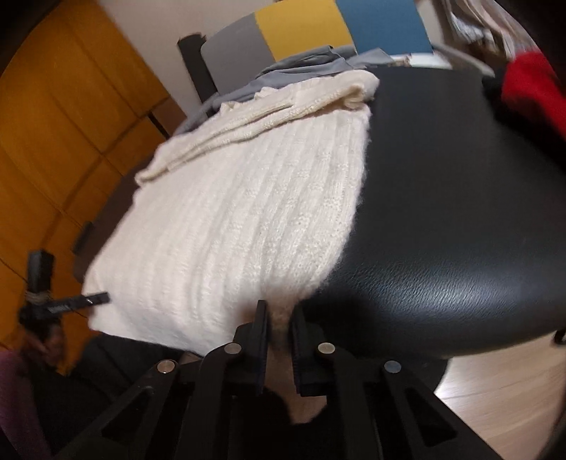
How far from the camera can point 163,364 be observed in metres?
0.065

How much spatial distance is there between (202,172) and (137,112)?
1.387 m

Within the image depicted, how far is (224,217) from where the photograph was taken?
19.5cm

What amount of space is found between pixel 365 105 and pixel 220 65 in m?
1.133

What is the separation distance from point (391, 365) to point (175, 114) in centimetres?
185.5

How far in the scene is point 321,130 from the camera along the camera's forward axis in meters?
0.218

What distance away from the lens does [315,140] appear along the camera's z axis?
0.208m

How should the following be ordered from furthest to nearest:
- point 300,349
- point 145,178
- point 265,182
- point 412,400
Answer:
1. point 145,178
2. point 265,182
3. point 300,349
4. point 412,400

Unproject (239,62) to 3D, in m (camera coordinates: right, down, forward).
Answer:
(-0.209, -0.970, 0.832)

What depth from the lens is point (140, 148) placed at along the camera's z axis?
3.654 ft

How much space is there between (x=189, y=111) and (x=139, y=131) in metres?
0.505

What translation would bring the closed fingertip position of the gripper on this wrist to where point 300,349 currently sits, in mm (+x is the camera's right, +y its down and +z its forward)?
(8, 5, -49)

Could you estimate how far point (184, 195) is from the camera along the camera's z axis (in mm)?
276

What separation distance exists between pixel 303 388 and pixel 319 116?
28.5cm

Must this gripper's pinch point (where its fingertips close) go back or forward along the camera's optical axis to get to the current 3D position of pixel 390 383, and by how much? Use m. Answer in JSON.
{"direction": "back", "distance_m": 0.074}

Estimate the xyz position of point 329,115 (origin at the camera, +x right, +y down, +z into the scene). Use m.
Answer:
(0.063, -0.165, 0.234)

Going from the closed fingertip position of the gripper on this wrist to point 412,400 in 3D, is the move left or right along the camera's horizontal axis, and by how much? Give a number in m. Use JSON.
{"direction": "right", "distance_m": 0.044}

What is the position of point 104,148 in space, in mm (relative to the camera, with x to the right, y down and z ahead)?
(-1035, -579, 885)

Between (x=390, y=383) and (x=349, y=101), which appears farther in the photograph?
(x=349, y=101)

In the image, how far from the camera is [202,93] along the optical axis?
1.093m

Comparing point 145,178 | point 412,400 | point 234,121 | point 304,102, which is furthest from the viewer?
point 145,178

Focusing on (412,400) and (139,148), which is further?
(139,148)

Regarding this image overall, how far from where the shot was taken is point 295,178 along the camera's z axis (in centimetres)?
18.1

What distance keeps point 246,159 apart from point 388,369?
0.257 meters

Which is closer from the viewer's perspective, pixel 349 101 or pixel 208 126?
pixel 349 101

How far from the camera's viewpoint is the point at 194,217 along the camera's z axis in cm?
22.4

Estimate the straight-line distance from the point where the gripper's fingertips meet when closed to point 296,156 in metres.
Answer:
0.145
